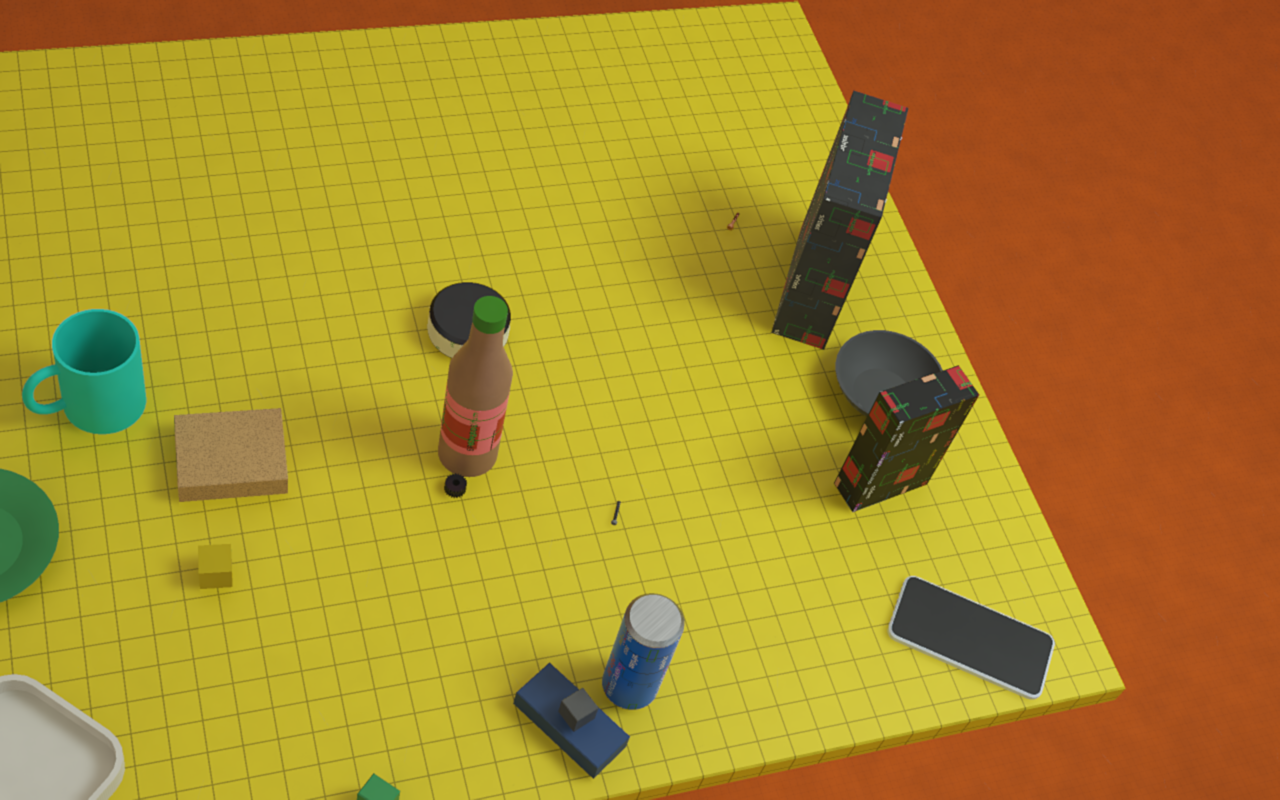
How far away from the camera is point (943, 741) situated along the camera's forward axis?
2499 mm

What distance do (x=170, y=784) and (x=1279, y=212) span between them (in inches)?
104.33

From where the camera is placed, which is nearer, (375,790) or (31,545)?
(375,790)

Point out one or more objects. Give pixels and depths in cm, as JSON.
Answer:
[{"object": "block", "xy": [580, 743], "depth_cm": 146.3}, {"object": "box", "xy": [905, 437], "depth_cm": 159.4}]

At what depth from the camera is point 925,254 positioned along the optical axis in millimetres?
3082

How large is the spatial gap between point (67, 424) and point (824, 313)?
777mm

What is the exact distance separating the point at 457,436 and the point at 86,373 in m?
0.345

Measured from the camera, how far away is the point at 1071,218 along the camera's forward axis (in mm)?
3207

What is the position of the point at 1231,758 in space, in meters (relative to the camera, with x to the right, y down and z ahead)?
(0.922, 0.559, 2.569)

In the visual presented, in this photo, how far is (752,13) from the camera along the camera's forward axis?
2.113 metres

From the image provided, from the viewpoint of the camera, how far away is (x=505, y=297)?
1.774m

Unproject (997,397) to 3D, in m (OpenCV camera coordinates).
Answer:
(0.631, -0.004, 2.911)

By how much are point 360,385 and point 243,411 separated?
12.8 centimetres

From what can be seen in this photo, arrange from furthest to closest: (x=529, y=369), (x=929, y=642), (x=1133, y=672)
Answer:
(x=1133, y=672)
(x=529, y=369)
(x=929, y=642)

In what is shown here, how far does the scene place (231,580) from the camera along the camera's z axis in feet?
4.954

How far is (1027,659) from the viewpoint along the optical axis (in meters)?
1.615

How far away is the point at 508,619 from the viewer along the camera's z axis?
1551mm

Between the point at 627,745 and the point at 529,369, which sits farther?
the point at 529,369
